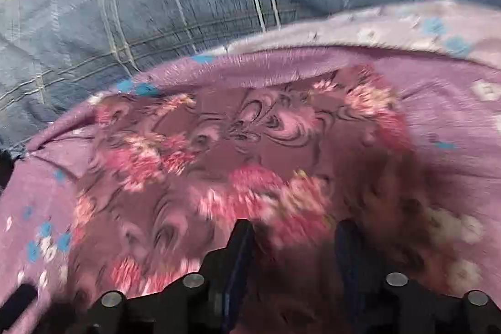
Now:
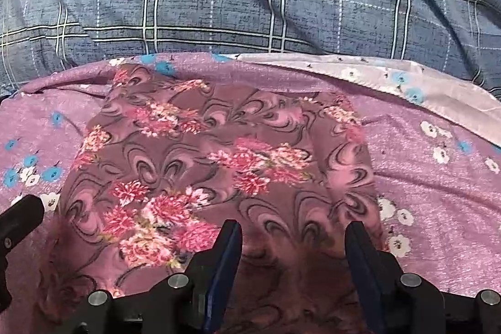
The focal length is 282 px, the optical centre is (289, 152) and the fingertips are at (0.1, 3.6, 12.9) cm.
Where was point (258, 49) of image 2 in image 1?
[250, 33]
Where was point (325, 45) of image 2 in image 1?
[330, 3]
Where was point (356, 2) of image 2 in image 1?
out of view
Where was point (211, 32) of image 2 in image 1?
[188, 31]
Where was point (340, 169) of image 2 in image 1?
[376, 201]
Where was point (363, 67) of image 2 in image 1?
[383, 24]
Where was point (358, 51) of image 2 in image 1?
out of view
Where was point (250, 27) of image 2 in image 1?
[231, 10]
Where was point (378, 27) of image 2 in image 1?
out of view
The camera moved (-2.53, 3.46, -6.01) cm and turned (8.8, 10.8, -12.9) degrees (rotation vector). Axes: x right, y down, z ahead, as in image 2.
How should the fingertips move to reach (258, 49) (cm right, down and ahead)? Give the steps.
Same point in image 1: (250, 33)
Lens distortion: small
With the camera's turn undone = (250, 33) rotated by (-8.8, -10.8, 12.9) degrees = (221, 67)
Disparity in x = 221 − 258 = -37 px
Pixels from centre = 221 − 289 = -68 px
Depth = (focal length × move right − pixels from centre × move ahead) ÷ disparity = (282 × (-2.53) − (-68) × (-6.01)) ÷ (-37) = (-713.46 − 408.68) ÷ (-37) = -1122.14 ÷ (-37) = 30.3 cm
Right of the camera ≈ -3.5 cm
Down from the camera ≈ -11.7 cm
From the fingertips = (right, down, depth) − fingertips = (-3.5, -11.7, 30.3) − (0.1, 3.6, 12.9) = (-3.6, -15.3, 17.4) cm
Would the fingertips close on that exact spot? no
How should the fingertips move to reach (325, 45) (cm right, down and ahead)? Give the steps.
Same point in image 1: (330, 3)
Lens distortion: too large to triangulate
Depth ≈ 29.8 cm
Right of the camera ≈ 4.1 cm
Down from the camera ≈ -12.1 cm
From the fingertips = (right, down, depth) − fingertips = (4.1, -12.1, 29.8) − (0.1, 3.6, 12.9) = (4.0, -15.7, 16.9) cm
Would the fingertips close on that exact spot? no
